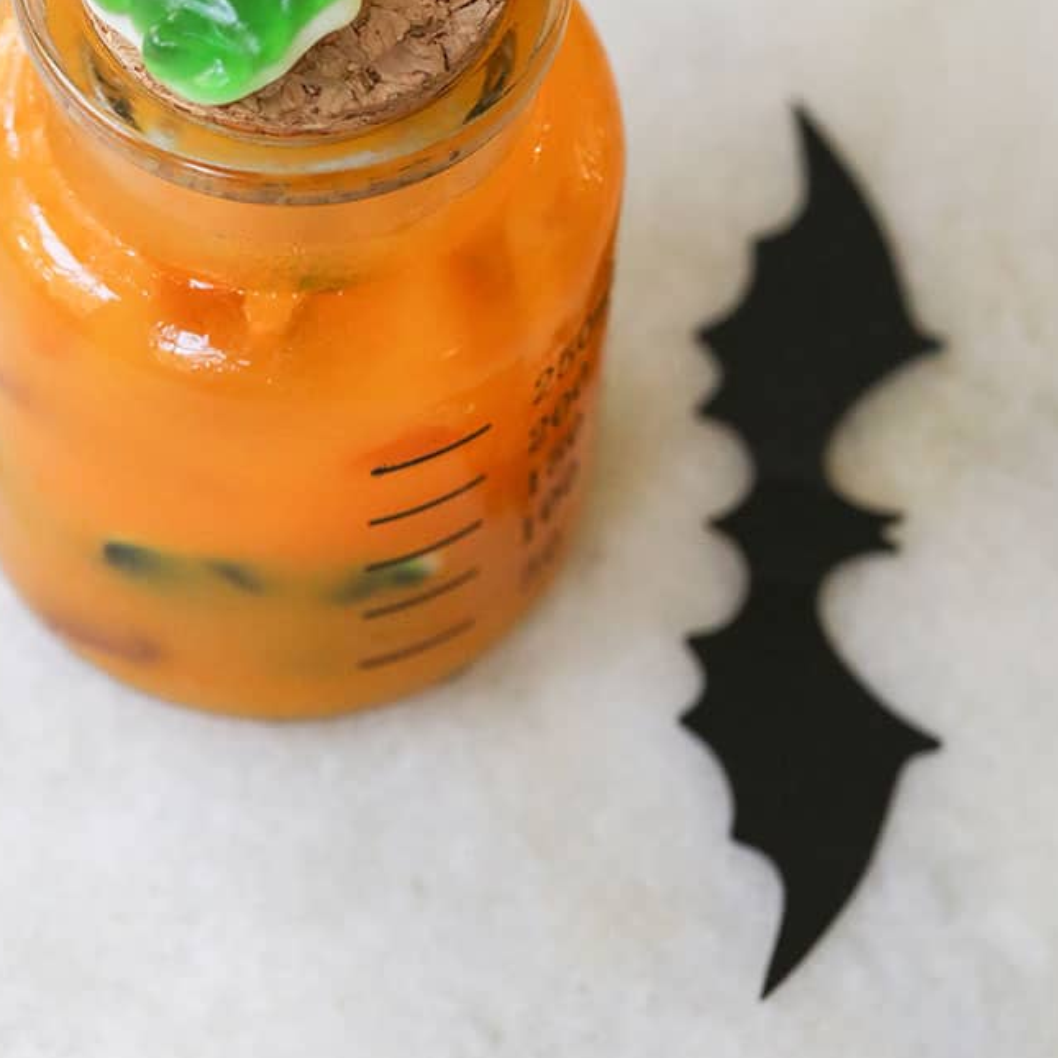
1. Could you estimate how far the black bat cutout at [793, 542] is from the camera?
0.45 metres
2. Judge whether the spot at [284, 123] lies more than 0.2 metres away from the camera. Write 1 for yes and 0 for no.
1
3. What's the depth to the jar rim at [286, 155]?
0.36 metres
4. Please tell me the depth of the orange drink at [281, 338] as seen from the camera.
0.37 metres
